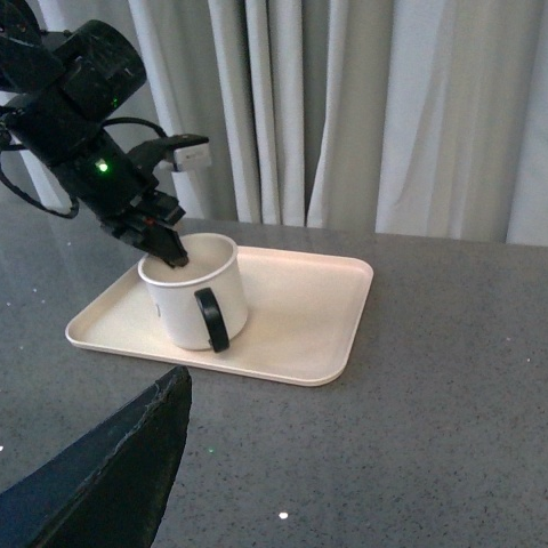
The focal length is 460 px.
* **distance, fingertips to the mug near x=199, y=297 (centimetres):** 34
